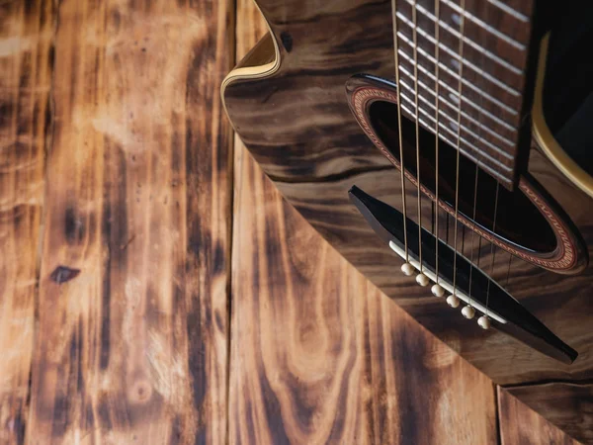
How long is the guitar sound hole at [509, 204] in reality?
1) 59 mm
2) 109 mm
2
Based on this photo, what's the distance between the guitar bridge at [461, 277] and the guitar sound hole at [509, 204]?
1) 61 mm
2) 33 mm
1
